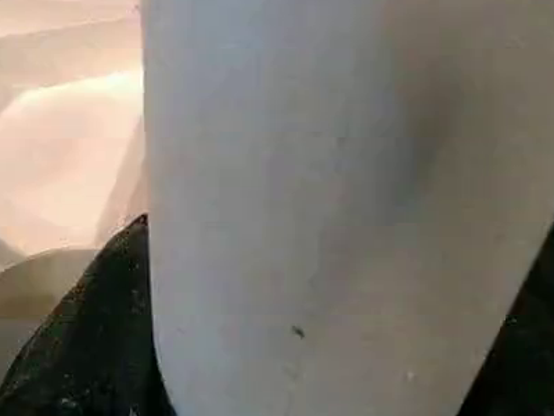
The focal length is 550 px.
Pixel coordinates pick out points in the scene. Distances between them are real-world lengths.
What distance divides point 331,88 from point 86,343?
1.99 inches

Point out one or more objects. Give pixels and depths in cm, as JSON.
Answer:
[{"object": "upright leg", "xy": [352, 128], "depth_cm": 4.5}]

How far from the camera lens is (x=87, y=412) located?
0.220ft

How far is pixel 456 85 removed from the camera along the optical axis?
0.141 ft

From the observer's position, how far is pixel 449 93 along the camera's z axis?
0.142 feet

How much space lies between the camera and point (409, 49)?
4.2 centimetres

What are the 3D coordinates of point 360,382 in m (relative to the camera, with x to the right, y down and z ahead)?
(0.009, 0.019, 0.062)

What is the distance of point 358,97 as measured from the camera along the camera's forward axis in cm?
4.4

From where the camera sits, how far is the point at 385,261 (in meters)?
0.052

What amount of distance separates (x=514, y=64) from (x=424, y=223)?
15 millimetres

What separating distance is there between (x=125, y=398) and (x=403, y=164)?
4.7 centimetres

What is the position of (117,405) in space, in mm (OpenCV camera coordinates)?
(-20, 25, 69)

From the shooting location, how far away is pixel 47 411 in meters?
0.065

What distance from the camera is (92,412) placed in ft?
0.221
